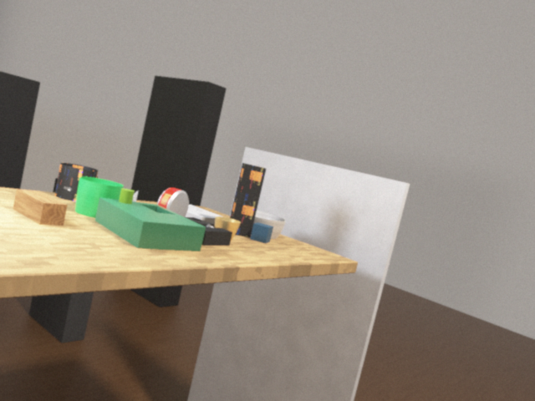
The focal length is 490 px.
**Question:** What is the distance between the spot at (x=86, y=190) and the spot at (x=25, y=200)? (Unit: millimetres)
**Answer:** 137

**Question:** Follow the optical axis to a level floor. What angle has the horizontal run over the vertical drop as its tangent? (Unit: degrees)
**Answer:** 85

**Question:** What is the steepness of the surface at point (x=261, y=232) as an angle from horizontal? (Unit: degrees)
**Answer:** 90

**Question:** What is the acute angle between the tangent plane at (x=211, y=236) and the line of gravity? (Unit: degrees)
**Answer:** 0

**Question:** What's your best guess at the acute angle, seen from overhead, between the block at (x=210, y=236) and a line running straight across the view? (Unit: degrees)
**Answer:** 51

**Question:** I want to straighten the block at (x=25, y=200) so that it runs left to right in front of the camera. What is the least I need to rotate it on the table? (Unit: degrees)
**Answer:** 40

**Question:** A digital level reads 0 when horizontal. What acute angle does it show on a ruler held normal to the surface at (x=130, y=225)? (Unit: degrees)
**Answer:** 0

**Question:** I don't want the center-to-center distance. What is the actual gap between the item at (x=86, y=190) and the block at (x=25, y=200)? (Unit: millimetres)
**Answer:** 85

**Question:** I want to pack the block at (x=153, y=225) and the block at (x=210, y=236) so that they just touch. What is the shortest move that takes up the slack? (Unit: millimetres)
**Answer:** 33

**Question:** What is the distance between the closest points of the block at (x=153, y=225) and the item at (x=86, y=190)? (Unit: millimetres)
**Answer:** 21

